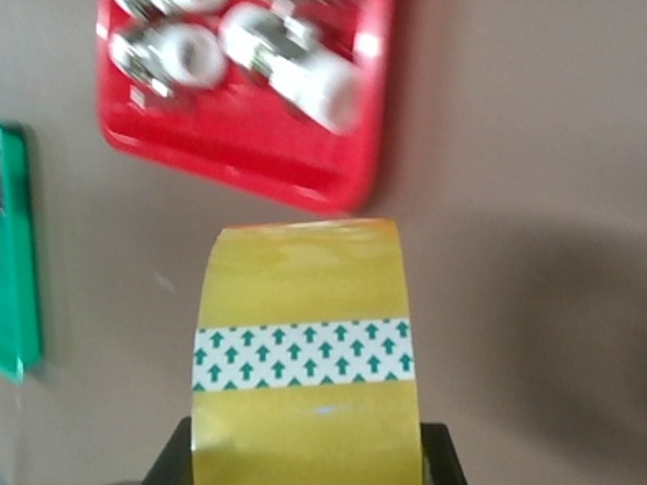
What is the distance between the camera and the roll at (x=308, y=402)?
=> 140 millimeters.
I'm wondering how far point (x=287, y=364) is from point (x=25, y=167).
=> 746 millimeters.
